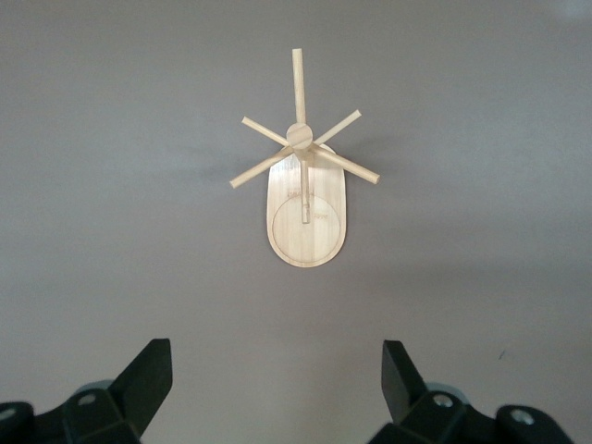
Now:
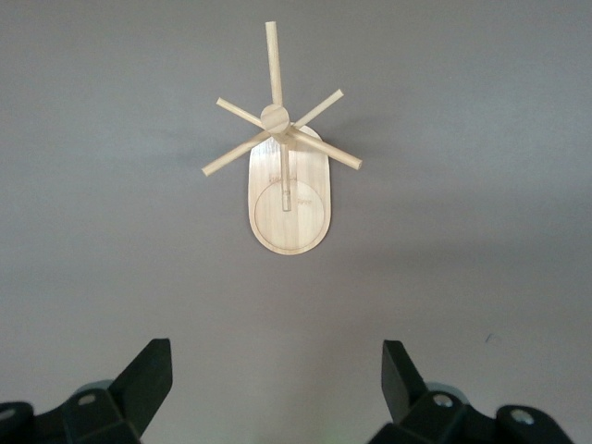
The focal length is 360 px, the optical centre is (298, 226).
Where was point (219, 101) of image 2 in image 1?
[244, 119]
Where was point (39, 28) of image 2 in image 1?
[80, 53]
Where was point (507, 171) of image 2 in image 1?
[518, 189]
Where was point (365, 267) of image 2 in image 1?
[379, 281]
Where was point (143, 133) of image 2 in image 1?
[170, 149]
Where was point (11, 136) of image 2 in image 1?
[48, 151]
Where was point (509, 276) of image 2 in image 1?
[522, 292]
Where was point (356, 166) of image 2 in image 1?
[374, 181]
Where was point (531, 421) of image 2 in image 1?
on the gripper
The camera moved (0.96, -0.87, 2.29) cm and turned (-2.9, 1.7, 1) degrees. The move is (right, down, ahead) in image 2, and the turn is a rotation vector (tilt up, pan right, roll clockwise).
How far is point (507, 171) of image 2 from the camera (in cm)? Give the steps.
Match in image 1: (518, 189)
Lens distortion: small
With the camera's turn undone = (518, 189) rotated by (2.9, -1.7, -1) degrees = (504, 168)
Disparity in x = 504 − 507 = -3 px, too small to triangulate
Depth ≈ 59.8 cm
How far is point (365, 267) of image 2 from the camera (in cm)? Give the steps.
Match in image 1: (379, 281)
Lens distortion: small
With the camera's turn undone = (379, 281) rotated by (2.9, -1.7, -1) degrees = (368, 261)
Disparity in y = 261 − 267 = -6 px, too small to triangulate
Depth ≈ 62.6 cm
